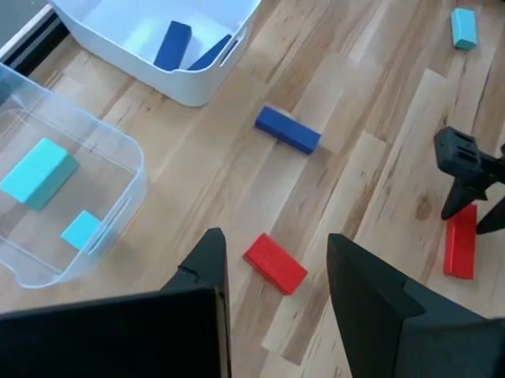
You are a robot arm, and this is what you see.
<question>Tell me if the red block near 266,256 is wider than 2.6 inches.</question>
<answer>No</answer>
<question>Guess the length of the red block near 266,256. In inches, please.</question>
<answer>Approximately 2.4 inches.</answer>
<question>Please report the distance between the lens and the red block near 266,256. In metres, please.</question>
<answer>Roughly 0.339 metres from the viewpoint.</answer>
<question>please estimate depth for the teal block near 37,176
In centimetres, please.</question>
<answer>31.2 centimetres or so.</answer>
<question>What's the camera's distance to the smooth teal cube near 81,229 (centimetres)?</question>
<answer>The smooth teal cube near 81,229 sits about 30.7 centimetres away.</answer>
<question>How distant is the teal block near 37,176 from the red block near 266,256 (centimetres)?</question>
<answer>About 22.7 centimetres apart.</answer>
